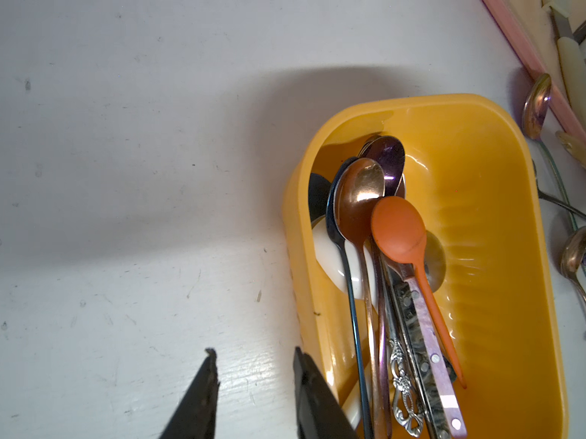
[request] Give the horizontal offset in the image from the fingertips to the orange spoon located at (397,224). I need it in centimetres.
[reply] My estimate is 10 cm right.
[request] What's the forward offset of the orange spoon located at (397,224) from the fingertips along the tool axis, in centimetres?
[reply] 9 cm.
